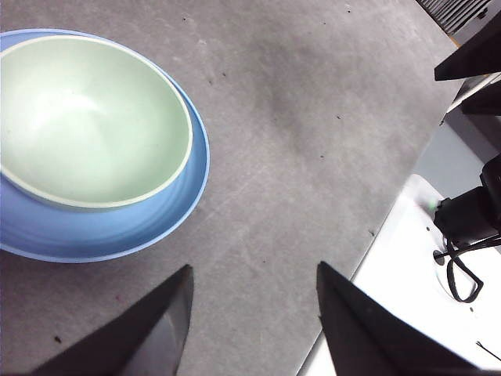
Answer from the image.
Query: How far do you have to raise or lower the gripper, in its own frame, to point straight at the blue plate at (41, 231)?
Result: Down: 1.3 inches.
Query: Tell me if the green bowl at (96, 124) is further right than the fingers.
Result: No.
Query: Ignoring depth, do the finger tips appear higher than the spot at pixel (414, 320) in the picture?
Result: Yes.
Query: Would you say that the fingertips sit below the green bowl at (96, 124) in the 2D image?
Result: Yes.
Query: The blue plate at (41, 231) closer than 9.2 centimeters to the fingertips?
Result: No.
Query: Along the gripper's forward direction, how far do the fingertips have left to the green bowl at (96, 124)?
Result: 7.5 inches.
